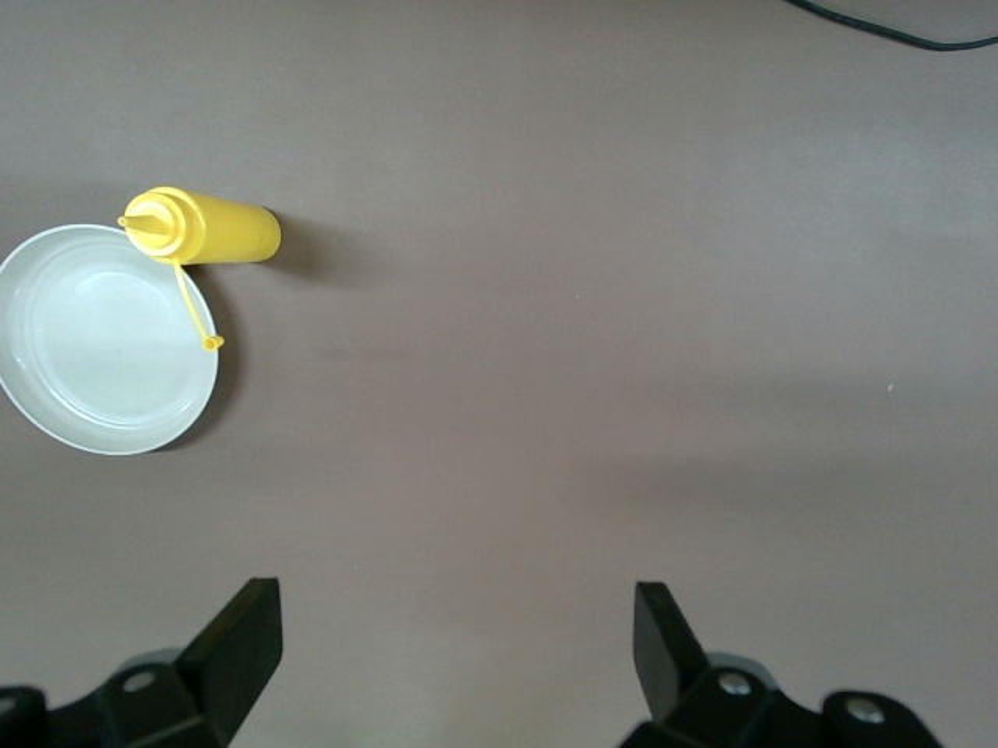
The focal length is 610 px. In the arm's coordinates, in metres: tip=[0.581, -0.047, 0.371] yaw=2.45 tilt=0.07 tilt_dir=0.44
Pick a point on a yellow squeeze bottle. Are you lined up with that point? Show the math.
Yellow squeeze bottle: at (181, 226)
Spot straight below the gripper: (498, 370)
Offset right in the picture ≈ -0.189 m
Offset up in the picture ≈ 0.115 m
Picture right, in the arm's axes = (cos(yaw), sin(yaw)) = (cos(2.45), sin(2.45)) = (-0.770, 0.638)
Picture up, in the arm's axes = (-sin(yaw), cos(yaw)) = (-0.638, -0.770)
Move = offset right × picture right + offset up × picture up = -0.189 × (-0.770, 0.638) + 0.115 × (-0.638, -0.770) = (0.072, -0.209) m
Goal = tip + move = (0.581, -0.047) + (0.072, -0.209) = (0.653, -0.256) m
Length of the move = √(0.072² + (-0.209)²) = 0.221 m
Lined up (within 0.02 m)? 0.221 ≥ 0.02, so no
